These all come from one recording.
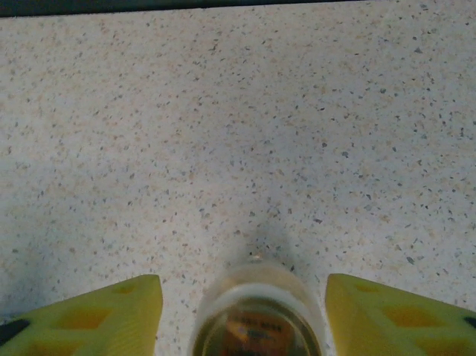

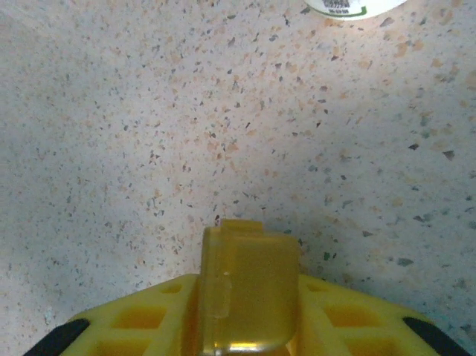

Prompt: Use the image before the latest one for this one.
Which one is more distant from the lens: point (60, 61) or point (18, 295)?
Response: point (60, 61)

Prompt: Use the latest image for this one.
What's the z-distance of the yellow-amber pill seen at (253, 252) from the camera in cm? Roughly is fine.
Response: 7 cm

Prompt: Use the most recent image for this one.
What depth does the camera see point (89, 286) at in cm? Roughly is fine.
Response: 15 cm

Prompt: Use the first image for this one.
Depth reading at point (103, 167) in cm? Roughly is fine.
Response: 20 cm

